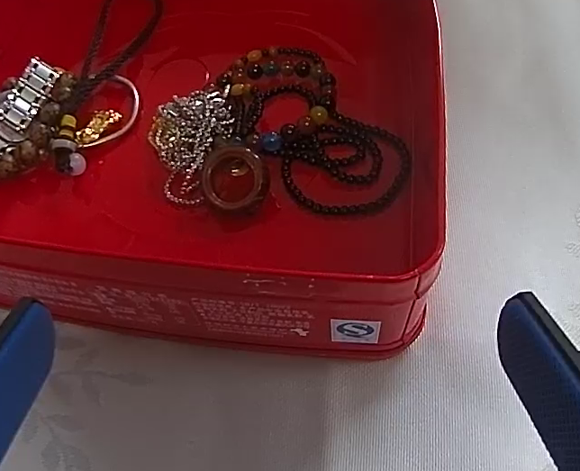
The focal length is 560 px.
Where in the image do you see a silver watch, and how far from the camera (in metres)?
(20, 104), 0.239 metres

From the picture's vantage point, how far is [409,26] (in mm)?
250

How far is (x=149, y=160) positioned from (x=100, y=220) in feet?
0.118

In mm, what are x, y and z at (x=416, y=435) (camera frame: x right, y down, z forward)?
(43, 69, 177)

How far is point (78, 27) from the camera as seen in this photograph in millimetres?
300

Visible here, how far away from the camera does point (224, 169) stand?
22.6 cm

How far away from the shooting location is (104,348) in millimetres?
203

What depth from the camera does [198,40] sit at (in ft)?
0.929

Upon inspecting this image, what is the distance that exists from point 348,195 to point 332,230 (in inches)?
0.67

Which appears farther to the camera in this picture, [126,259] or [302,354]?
[302,354]

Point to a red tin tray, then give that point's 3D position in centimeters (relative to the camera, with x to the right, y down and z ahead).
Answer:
[132,294], at (-4.7, 1.9, 16.3)

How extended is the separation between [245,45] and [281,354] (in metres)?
0.165

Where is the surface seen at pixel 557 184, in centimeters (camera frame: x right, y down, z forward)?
(11.5, -1.8, 21.8)

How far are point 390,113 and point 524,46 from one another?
9.1 centimetres

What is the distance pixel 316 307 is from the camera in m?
0.153

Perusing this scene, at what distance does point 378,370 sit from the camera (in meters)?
0.190

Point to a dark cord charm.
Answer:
[156, 13]

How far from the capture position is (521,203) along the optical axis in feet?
0.709

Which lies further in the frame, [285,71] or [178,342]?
[285,71]

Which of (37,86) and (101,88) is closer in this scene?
(37,86)
